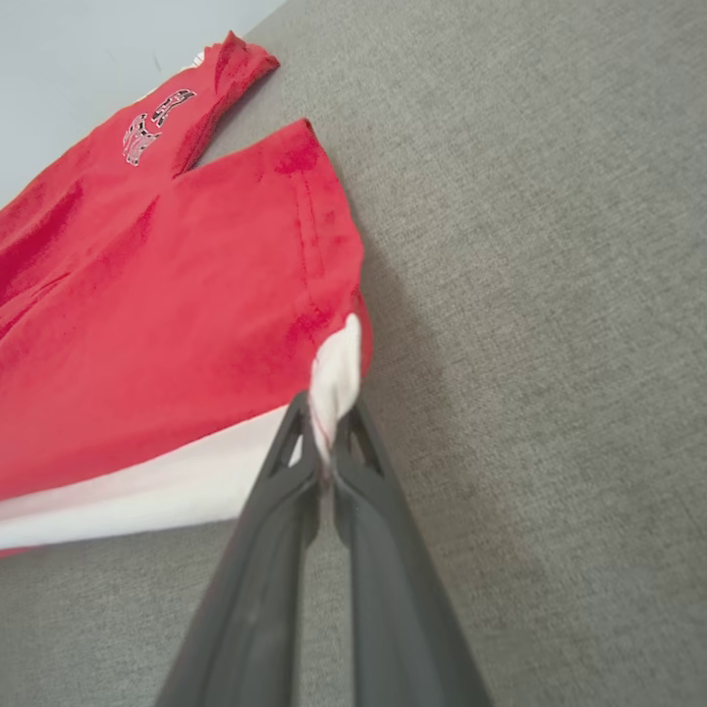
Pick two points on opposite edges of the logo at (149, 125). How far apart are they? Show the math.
Real span ≈ 5.1 cm
Edge pixels: (125, 155), (179, 89)
Span in the image = sqrt((179 - 125)^2 + (155 - 89)^2) = 85 px
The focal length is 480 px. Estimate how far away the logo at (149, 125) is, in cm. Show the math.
Depth = focal length * real span / span in the image = 480 * 5.1 / 85 = 28.8 cm
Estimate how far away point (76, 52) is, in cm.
49.8
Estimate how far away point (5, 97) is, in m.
0.522
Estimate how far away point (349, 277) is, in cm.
15.9
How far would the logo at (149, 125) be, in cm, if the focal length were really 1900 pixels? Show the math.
Depth = focal length * real span / span in the image = 1900 * 5.1 / 85 = 114.0 cm
